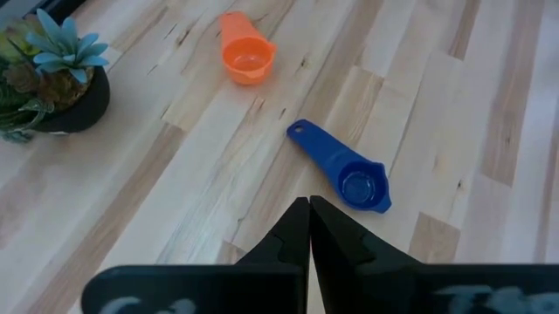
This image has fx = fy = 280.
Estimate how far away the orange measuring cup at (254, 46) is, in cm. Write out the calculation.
True size ≈ 6.2 cm
Edges: (222, 49), (274, 45)
Size in the image = √((274 - 222)² + (49 - 45)²) = 52 px
Depth = focal length · true size / size in the image = 280 · 6.2 / 52 = 33.4 cm
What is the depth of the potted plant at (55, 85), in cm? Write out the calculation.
True size ≈ 9.8 cm
Edges: (55, 23), (55, 132)
Size in the image = 132 - 23 = 109 px
Depth = focal length · true size / size in the image = 280 · 9.8 / 109 = 25.2 cm
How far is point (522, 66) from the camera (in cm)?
38.6
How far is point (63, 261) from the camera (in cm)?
26.3
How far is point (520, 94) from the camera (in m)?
0.37
